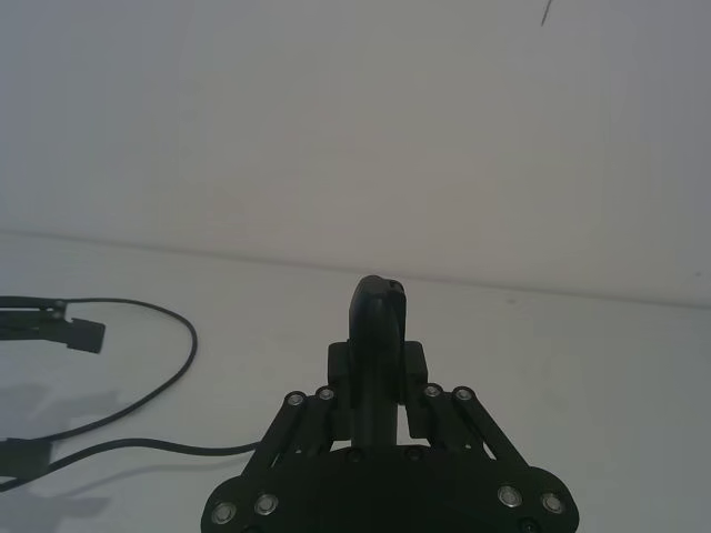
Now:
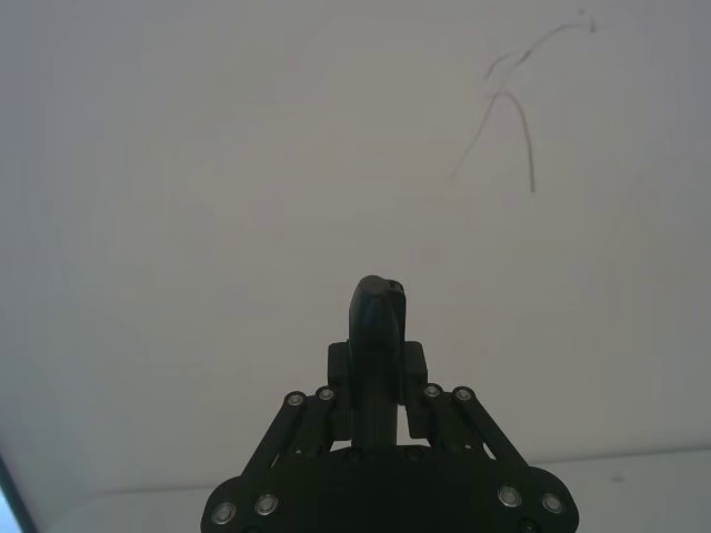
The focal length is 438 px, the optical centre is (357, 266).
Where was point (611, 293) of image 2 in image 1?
[588, 142]
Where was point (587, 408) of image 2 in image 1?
[523, 246]
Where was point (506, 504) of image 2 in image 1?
on the gripper
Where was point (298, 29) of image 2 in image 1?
out of view
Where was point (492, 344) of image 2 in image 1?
[466, 164]
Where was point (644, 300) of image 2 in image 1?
[613, 156]
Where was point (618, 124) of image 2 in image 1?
out of view
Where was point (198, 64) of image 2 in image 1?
out of view
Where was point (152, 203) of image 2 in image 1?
out of view
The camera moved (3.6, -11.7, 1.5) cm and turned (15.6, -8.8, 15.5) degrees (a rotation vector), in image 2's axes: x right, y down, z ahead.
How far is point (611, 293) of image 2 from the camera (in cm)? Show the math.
In image 1: (588, 142)
Lens distortion: small
Without the rotation = (588, 142) rotated by (-15.6, 8.8, -15.5) degrees = (636, 190)
Shift in y = 190 - 293 = -103 px
Pixels from centre = 190 - 266 = -76 px
Depth = (focal length * move down - pixels from centre * move ahead) / shift = (438 * (-11.7) - (-76) * 1.5) / (-103) = (-5124.6 - (-114)) / (-103) = -5010.6 / (-103) = 48.6 cm
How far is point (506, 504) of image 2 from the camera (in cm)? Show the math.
In image 1: it moves with the camera, so can't triangulate
Depth by eye: about 9.7 cm
